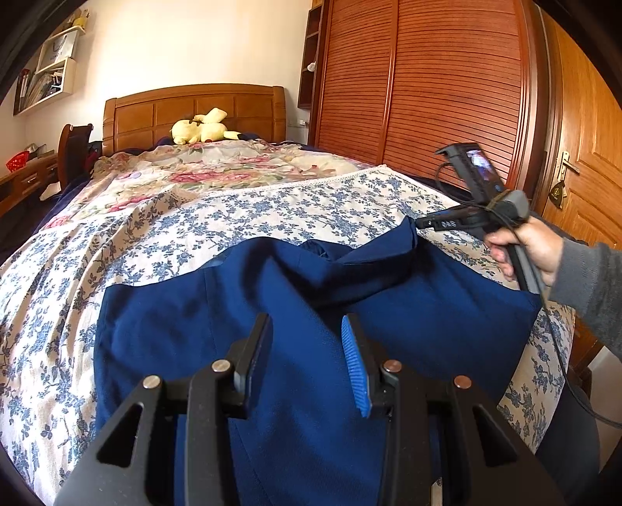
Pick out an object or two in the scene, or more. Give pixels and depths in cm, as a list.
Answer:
- navy garment (296, 350): 18.8 cm
- bed (194, 218): 48.1 cm

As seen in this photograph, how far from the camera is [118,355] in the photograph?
16.0 cm

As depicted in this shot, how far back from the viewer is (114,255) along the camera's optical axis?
325 millimetres

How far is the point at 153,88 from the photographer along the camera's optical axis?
3.699 feet

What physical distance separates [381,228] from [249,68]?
1.832m

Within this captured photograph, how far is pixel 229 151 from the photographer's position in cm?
125.6

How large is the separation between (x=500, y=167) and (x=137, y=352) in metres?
1.044

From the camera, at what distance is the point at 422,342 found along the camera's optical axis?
0.210 meters

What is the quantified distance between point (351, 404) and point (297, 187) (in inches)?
25.15

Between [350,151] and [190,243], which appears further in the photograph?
[350,151]

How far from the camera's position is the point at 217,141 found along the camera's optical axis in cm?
136.2

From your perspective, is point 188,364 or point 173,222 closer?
point 188,364

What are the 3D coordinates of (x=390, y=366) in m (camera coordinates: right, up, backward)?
(0.029, -0.038, -0.075)

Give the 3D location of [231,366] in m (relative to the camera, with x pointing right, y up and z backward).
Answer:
(-0.027, -0.038, -0.075)

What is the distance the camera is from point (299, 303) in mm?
214

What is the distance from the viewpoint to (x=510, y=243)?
22.2 centimetres

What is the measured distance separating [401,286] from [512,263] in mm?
164

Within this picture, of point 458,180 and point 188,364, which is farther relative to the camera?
point 458,180
